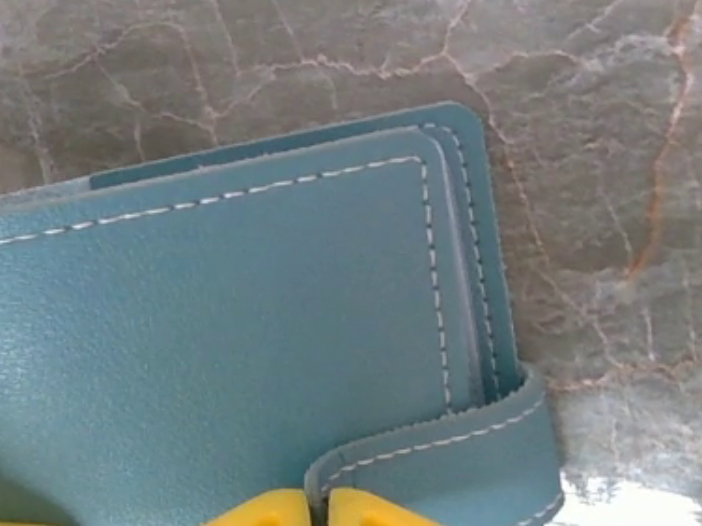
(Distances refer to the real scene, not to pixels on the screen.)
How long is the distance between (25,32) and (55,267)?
6.1cm

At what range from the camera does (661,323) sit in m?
0.110

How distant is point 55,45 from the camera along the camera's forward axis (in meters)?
0.126

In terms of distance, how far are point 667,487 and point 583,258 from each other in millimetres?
39

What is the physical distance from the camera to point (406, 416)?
0.100m

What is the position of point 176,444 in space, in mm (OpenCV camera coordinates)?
(-23, 24, 95)

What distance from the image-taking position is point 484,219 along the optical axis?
108 mm

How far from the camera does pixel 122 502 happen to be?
96 mm

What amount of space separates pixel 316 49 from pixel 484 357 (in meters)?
0.054

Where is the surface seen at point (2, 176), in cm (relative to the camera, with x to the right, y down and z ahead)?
(-6.6, -1.6, 13.5)

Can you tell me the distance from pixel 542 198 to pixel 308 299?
40 mm

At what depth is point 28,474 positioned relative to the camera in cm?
9.5

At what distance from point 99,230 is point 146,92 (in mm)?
43

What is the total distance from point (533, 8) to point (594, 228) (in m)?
0.033

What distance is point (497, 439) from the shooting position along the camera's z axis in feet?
0.336

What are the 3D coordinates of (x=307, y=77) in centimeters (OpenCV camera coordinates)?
(-0.7, -3.0, 11.6)

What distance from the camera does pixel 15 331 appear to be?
0.089 m

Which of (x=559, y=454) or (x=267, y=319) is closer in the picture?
(x=267, y=319)

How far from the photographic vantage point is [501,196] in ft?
0.368

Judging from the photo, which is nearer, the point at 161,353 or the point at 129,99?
the point at 161,353

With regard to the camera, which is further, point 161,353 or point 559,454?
point 559,454
